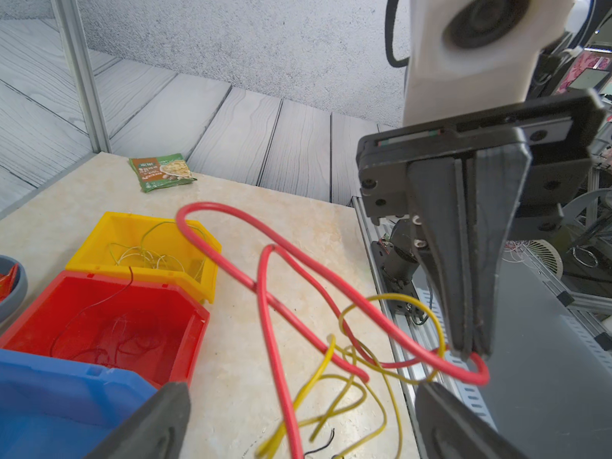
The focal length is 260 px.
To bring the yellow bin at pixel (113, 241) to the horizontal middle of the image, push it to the right.
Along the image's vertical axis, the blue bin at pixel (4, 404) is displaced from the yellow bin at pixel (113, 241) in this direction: down.
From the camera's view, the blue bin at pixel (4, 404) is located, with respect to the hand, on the left.
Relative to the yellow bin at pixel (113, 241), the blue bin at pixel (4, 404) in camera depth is closer.
